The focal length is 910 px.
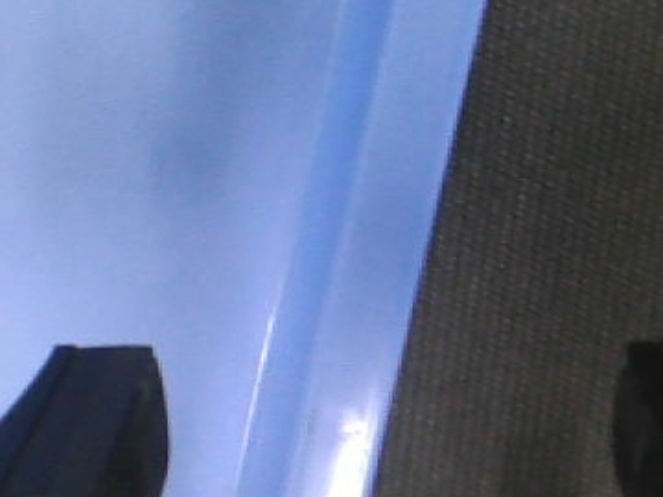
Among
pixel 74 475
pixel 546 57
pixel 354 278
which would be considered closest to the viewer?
pixel 74 475

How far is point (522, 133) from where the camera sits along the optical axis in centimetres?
19.5

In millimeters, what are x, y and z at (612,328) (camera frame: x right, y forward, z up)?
(63, 203, -18)

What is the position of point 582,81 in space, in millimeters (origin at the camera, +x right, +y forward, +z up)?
(55, 194, 36)

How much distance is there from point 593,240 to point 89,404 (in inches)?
5.17

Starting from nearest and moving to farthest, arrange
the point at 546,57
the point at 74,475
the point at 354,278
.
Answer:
the point at 74,475 → the point at 354,278 → the point at 546,57

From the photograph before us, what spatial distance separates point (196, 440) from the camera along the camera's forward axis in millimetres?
209

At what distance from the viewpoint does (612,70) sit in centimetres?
19.3

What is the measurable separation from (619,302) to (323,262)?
0.07 m

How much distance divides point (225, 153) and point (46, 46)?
0.04 metres

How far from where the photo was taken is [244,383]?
0.21m

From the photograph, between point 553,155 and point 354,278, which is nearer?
point 354,278

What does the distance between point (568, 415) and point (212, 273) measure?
8.5 centimetres

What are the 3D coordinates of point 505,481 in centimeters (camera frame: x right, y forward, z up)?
(3.9, 20.9, -5.2)

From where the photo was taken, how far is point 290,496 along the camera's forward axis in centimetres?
16.6

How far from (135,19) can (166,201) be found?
39 mm

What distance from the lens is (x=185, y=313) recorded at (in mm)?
203

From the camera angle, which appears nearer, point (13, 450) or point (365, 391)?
point (13, 450)

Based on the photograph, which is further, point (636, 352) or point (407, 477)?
point (407, 477)

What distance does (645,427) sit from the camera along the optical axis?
0.331 ft

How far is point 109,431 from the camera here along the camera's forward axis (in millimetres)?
97

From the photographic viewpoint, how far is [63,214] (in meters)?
0.20

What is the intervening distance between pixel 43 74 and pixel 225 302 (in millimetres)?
62
